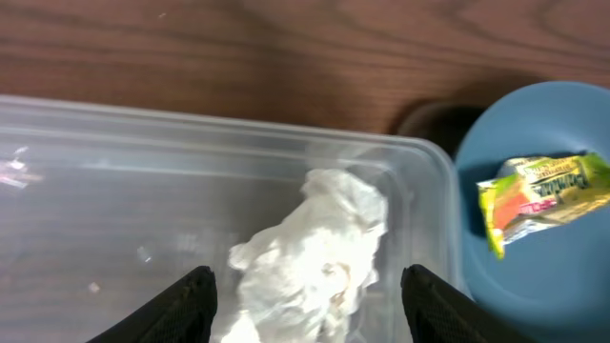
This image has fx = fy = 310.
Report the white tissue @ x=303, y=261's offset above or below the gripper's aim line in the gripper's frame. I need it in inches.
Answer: 2 in down
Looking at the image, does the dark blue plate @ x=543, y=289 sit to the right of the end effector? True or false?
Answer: true
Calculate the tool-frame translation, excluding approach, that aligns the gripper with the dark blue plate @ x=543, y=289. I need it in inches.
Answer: 7 in to the right, 5 in down
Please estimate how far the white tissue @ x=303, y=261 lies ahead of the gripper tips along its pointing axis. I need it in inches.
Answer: 2 in
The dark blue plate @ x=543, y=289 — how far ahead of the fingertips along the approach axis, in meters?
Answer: 0.10 m
